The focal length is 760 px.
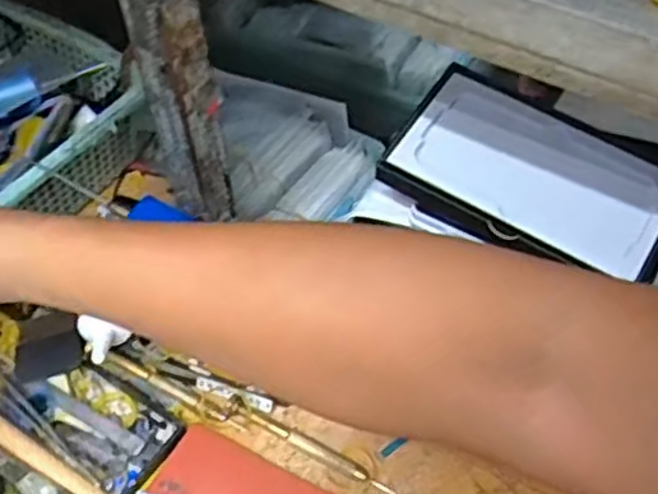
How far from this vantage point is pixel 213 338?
1.093 feet

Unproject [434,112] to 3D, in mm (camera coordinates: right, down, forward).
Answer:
(69, -87, 495)

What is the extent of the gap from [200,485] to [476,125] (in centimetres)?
27.9

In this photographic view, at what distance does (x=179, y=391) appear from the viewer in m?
0.453

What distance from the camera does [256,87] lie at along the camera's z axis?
768 mm

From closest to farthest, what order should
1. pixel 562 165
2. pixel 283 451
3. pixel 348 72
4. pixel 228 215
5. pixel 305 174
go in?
pixel 283 451 < pixel 562 165 < pixel 228 215 < pixel 305 174 < pixel 348 72

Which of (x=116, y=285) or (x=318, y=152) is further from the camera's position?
(x=318, y=152)

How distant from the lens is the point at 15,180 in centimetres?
48.4

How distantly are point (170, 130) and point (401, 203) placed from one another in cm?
15.6

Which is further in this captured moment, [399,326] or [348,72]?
[348,72]

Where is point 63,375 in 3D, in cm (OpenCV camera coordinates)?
(-15.6, 7.7, 45.9)

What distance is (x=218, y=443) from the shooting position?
43.6cm

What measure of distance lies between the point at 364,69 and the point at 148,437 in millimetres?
465

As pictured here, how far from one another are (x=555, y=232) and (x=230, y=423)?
0.222 metres

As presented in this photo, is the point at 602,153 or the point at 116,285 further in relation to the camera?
the point at 602,153

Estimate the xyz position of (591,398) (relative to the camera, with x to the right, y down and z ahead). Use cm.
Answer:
(9.6, 5.6, 26.9)

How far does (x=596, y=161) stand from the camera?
0.475m

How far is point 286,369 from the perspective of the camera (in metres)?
0.328

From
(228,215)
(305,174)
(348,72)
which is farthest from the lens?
(348,72)

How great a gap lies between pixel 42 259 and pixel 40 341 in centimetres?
13.9

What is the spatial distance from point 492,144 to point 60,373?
300mm

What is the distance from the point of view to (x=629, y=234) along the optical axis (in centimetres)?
44.7

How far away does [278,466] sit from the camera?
429mm
